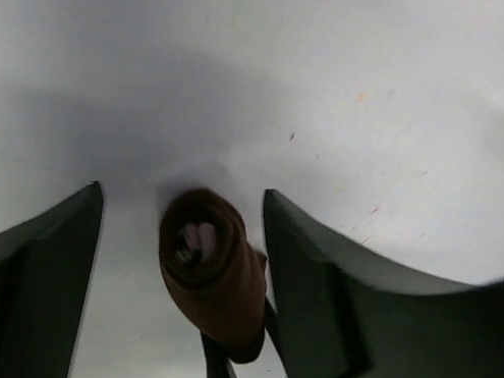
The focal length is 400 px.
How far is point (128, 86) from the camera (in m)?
0.159
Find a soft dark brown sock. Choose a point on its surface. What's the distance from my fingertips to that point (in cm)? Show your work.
Where the fingertips would meet: pixel (182, 195), depth: about 14.9 cm
Soft dark brown sock: pixel (218, 288), depth: about 17.1 cm
Forward = object depth - fingertip depth = 17.1 - 14.9 = 2.2 cm
Right of the fingertips: about 1.5 cm
Down from the fingertips: about 4.3 cm
Straight-line distance = sqrt(forward^2 + right^2 + down^2) = sqrt(2.2^2 + 1.5^2 + 4.3^2) = 5.1 cm
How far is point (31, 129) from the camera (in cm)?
15.3
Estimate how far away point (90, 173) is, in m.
0.171
